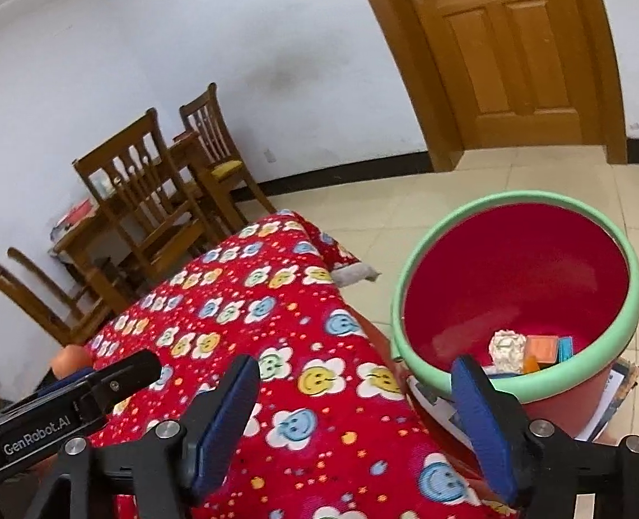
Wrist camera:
farther from camera (point column 479, row 53 vs point column 259, row 59) = point column 259, row 59
point column 291, row 153 camera range (feet) = 7.2
greater camera distance (point column 377, row 233, point column 155, row 458) = point column 377, row 233
depth to point column 605, row 207 (feet) = 3.0
point column 521, row 434 depth estimate (feet) = 0.2
